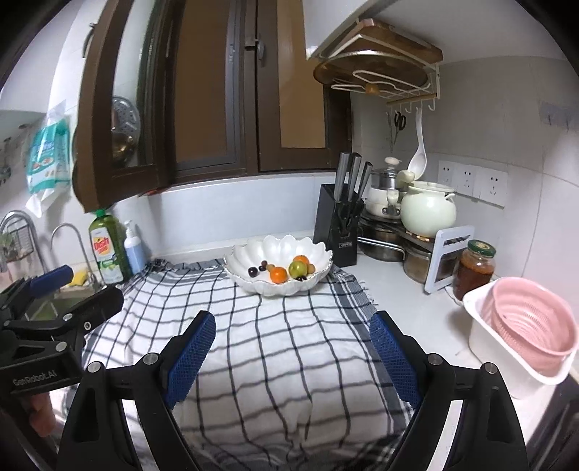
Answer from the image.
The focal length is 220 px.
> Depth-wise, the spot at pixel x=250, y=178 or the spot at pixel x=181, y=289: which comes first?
The spot at pixel x=181, y=289
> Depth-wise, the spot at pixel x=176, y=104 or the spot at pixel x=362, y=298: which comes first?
The spot at pixel x=362, y=298
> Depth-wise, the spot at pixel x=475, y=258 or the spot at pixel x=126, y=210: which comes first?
The spot at pixel x=475, y=258
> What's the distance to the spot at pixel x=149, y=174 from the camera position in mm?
About 524 mm
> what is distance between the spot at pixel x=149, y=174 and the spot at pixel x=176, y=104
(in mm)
About 342 mm
